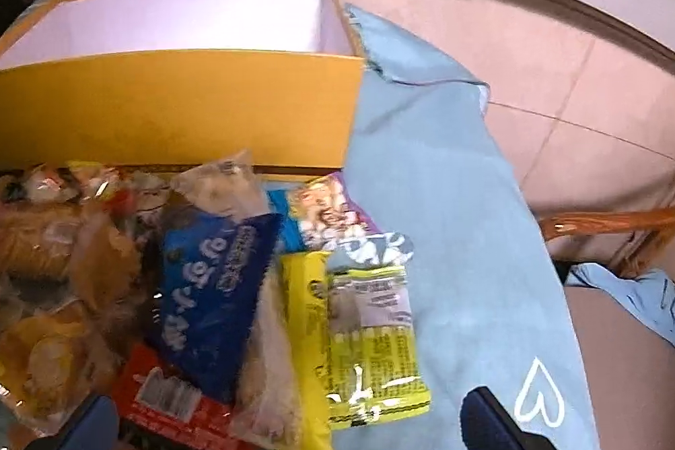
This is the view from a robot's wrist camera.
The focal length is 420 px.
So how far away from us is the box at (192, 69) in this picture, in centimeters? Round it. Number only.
25
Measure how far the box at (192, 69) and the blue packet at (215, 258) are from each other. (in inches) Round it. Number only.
6
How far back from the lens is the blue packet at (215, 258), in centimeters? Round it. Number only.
20
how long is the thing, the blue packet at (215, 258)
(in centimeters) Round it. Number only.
8
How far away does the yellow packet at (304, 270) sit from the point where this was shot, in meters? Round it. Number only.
0.25
